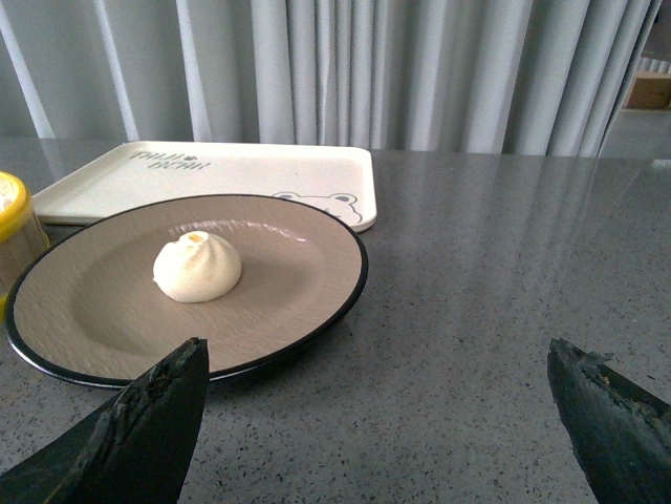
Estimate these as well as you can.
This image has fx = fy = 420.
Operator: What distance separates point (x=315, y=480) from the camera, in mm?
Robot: 205 millimeters
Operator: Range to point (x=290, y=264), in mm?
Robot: 327 millimeters
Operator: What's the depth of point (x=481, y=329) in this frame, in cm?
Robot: 31 centimeters
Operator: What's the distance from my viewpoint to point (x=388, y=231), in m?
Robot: 0.44 meters
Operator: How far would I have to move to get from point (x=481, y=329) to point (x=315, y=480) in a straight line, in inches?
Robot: 6 inches
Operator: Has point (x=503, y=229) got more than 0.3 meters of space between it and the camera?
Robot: yes
